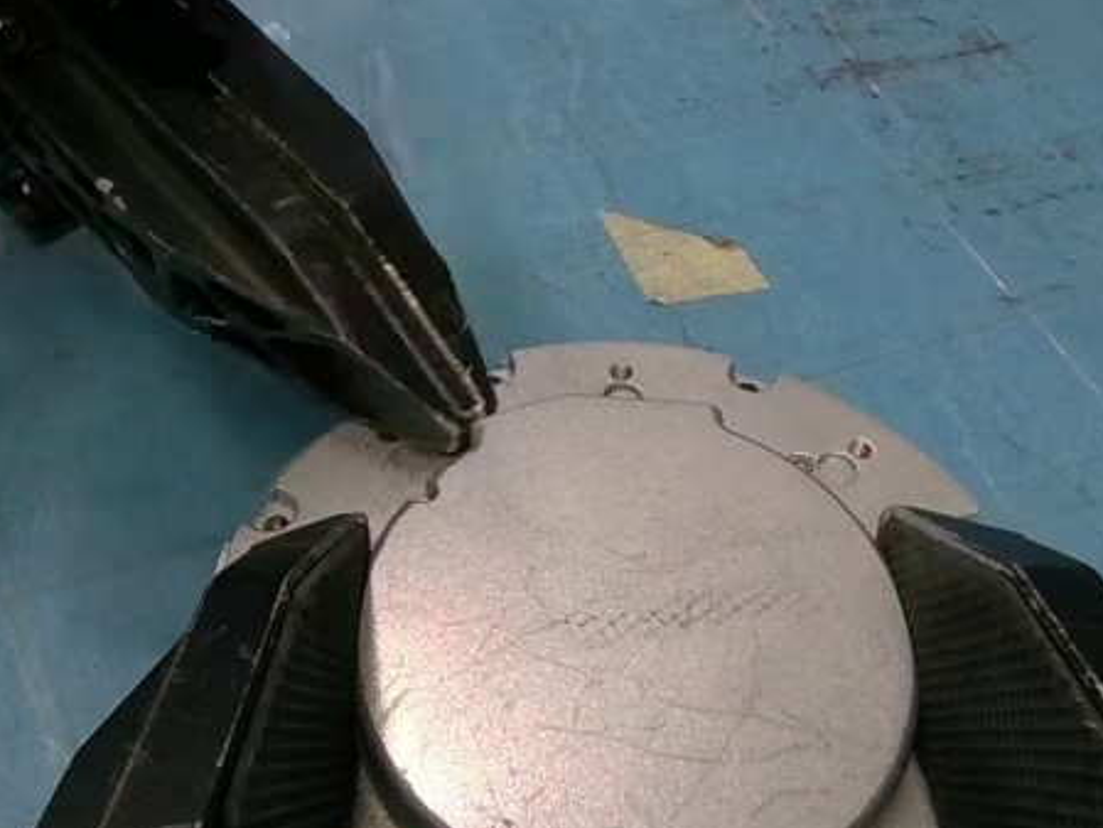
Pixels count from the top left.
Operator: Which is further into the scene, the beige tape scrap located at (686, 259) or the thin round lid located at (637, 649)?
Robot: beige tape scrap
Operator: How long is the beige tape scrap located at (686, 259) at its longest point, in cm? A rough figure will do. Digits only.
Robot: 3
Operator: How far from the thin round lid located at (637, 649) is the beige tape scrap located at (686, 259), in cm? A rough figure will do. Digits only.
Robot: 12
